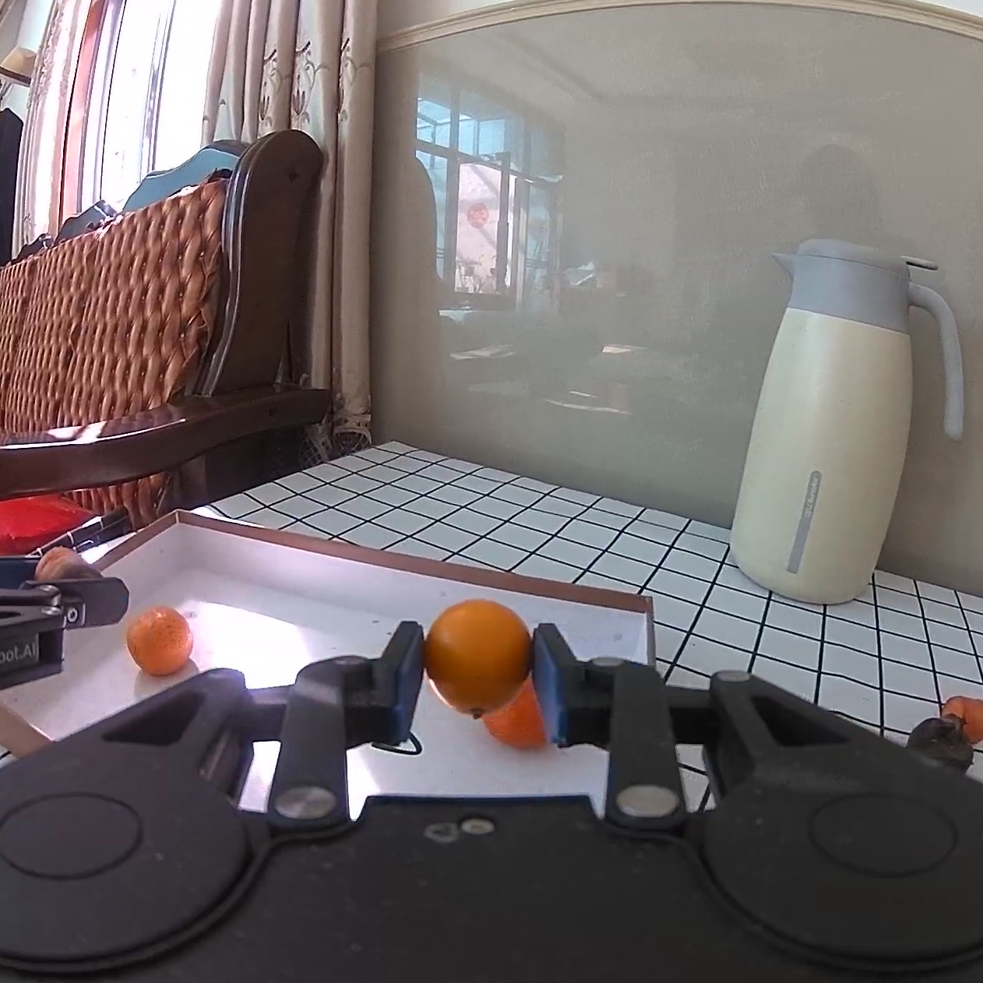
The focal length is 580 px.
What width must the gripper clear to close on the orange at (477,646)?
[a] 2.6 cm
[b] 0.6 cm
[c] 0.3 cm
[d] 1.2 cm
a
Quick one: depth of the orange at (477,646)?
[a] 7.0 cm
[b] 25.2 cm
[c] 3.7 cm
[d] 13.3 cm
d
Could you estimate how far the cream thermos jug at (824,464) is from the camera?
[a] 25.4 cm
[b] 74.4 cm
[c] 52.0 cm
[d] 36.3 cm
d
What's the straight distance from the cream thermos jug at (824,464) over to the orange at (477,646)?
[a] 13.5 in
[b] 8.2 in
a
